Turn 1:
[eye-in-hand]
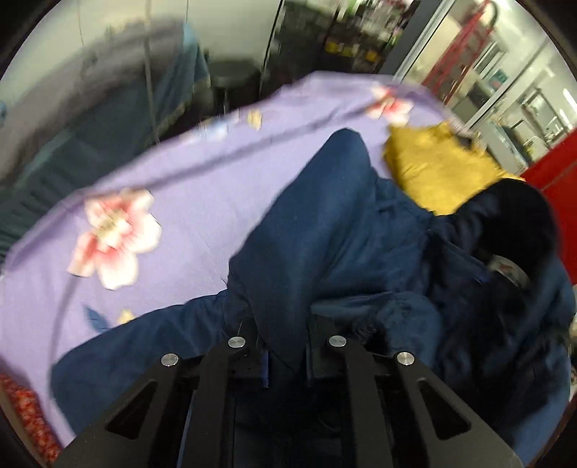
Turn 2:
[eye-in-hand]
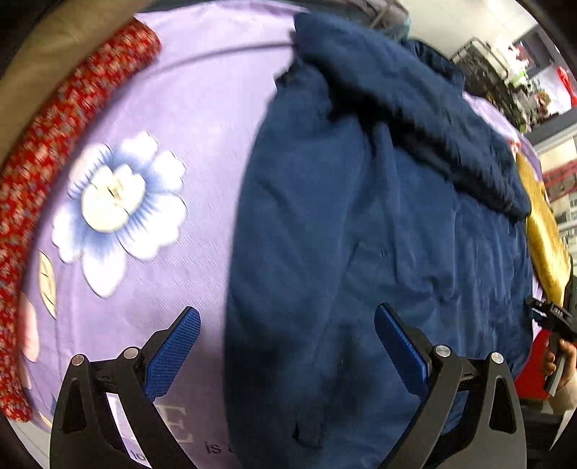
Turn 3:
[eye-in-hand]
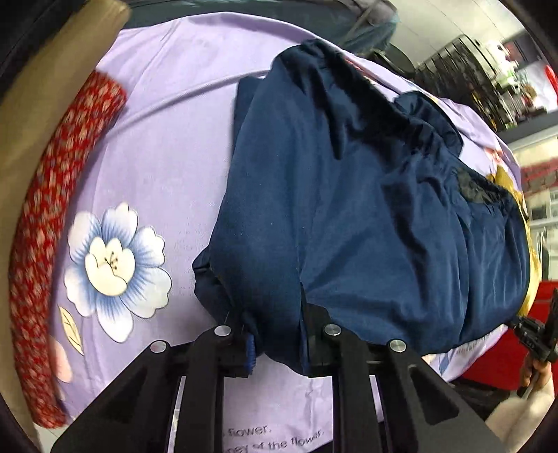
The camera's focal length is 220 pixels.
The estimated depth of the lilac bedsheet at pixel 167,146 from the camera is 20.6 cm.
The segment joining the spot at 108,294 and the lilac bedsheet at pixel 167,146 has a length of 18.2 cm.
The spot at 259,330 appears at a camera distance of 9.6 cm.
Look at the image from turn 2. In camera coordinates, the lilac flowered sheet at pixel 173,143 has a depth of 17.9 cm.
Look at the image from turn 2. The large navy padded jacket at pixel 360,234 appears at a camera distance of 18.4 cm.
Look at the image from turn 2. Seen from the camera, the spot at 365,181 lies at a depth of 19.3 cm.
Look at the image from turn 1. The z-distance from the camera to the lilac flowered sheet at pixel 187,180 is 30.4 cm.
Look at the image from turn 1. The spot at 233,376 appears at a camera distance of 6.2 cm.
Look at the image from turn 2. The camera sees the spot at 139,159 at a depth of 17.7 cm.
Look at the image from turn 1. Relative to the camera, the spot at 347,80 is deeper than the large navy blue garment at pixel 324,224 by 30.9 cm.
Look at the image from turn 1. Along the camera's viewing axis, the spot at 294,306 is 9.1 cm out.
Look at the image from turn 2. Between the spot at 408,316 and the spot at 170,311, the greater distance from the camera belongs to the spot at 408,316.
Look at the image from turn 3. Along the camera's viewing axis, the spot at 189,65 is 23.0 cm out.
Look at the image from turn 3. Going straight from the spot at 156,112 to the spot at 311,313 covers 28.0 cm.
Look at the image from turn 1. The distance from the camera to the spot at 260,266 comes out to 10.5 cm.
